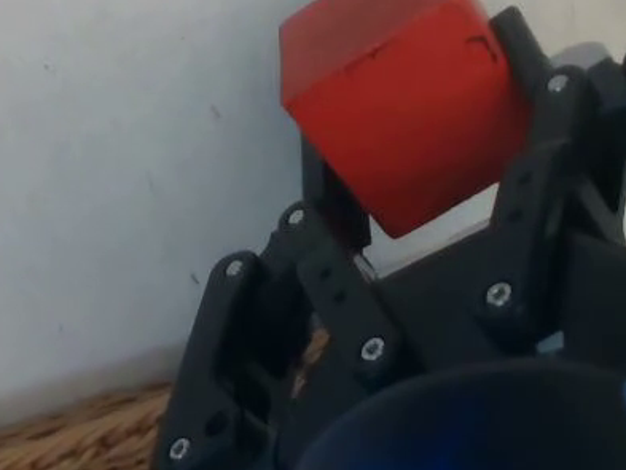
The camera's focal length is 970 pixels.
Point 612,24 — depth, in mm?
Roughly 328 mm from the viewpoint.
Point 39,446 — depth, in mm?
Roughly 336 mm from the viewpoint.
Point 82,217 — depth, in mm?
Roughly 358 mm from the viewpoint.
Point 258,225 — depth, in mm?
Roughly 361 mm from the viewpoint.
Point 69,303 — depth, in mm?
Roughly 375 mm from the viewpoint.
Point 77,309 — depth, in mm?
Roughly 377 mm from the viewpoint.
